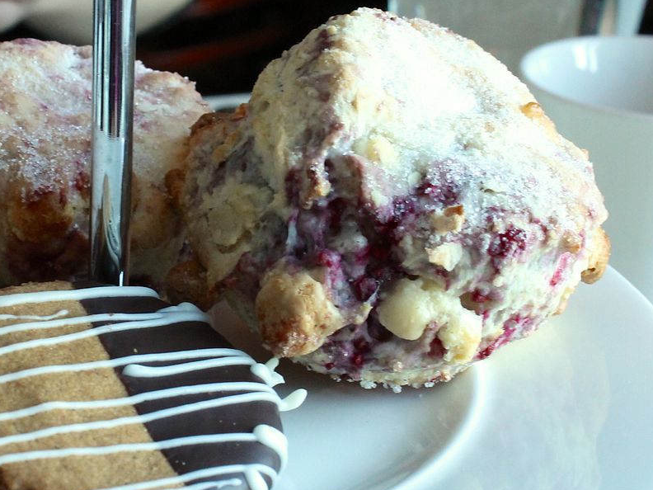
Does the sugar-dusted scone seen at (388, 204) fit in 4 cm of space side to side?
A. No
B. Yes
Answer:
A
